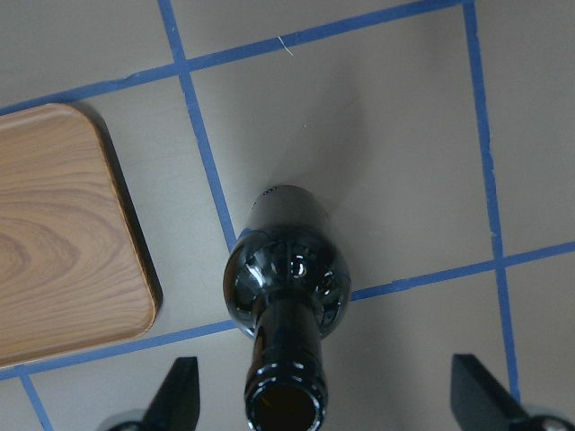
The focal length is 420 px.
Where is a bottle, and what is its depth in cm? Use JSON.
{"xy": [286, 277], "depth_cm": 20.5}
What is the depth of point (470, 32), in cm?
34.1
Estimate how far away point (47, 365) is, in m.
0.414
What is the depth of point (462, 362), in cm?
13.8
